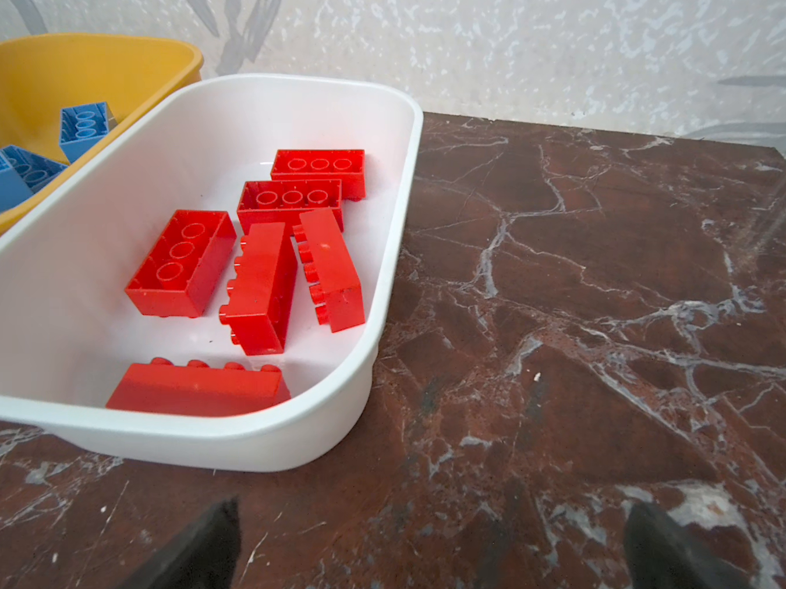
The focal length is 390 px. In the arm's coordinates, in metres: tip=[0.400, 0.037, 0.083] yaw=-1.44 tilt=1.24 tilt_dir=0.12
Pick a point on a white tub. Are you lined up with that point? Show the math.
White tub: pixel (35, 332)
Spot straight below the gripper: (414, 587)
Offset right in the image ≈ -0.163 m
Offset up in the image ≈ 0.078 m
Image right, in the arm's axes = (cos(yaw), sin(yaw)) = (cos(-1.44), sin(-1.44)) = (0.130, -0.991)
Image up, in the arm's axes = (-sin(yaw), cos(yaw)) = (0.991, 0.130)
Move = offset right × image right + offset up × image up = -0.163 × (0.130, -0.991) + 0.078 × (0.991, 0.130) = (0.056, 0.172) m
Target = tip + move = (0.400, 0.037) + (0.056, 0.172) = (0.456, 0.209) m
Length of the move = √(0.056² + 0.172²) = 0.181 m
Lined up (within 0.02 m)? 0.181 ≥ 0.02, so no
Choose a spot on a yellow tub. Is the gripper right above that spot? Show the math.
Yellow tub: pixel (4, 87)
Spot straight below the gripper: (414, 587)
Offset right in the image ≈ -0.318 m
Offset up in the image ≈ 0.289 m
Image right, in the arm's axes = (cos(yaw), sin(yaw)) = (cos(-1.44), sin(-1.44)) = (0.130, -0.991)
Image up, in the arm's axes = (-sin(yaw), cos(yaw)) = (0.991, 0.130)
Move = offset right × image right + offset up × image up = -0.318 × (0.130, -0.991) + 0.289 × (0.991, 0.130) = (0.245, 0.353) m
Target = tip + move = (0.400, 0.037) + (0.245, 0.353) = (0.645, 0.390) m
Length of the move = √(0.245² + 0.353²) = 0.430 m
Lined up (within 0.02 m)? 0.430 ≥ 0.02, so no
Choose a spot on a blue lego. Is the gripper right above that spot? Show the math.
Blue lego: pixel (85, 121)
Spot straight below the gripper: (414, 587)
Offset right in the image ≈ -0.260 m
Offset up in the image ≈ 0.277 m
Image right, in the arm's axes = (cos(yaw), sin(yaw)) = (cos(-1.44), sin(-1.44)) = (0.130, -0.991)
Image up, in the arm's axes = (-sin(yaw), cos(yaw)) = (0.991, 0.130)
Move = offset right × image right + offset up × image up = -0.260 × (0.130, -0.991) + 0.277 × (0.991, 0.130) = (0.241, 0.294) m
Target = tip + move = (0.400, 0.037) + (0.241, 0.294) = (0.641, 0.331) m
Length of the move = √(0.241² + 0.294²) = 0.380 m
Lined up (within 0.02 m)? 0.380 ≥ 0.02, so no
